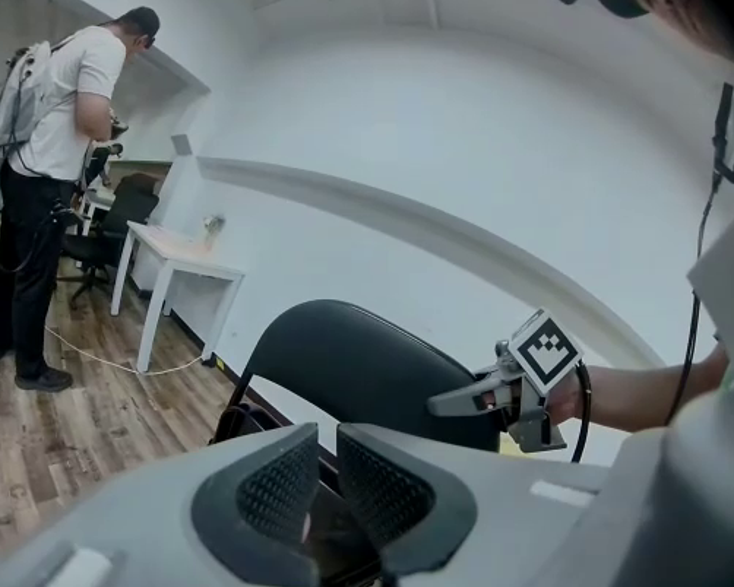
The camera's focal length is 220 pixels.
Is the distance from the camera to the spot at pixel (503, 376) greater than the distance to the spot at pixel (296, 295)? No
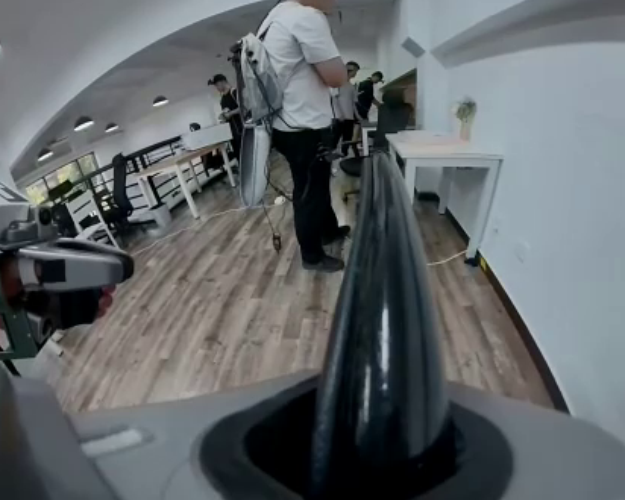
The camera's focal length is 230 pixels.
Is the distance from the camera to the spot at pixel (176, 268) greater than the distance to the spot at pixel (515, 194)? Yes
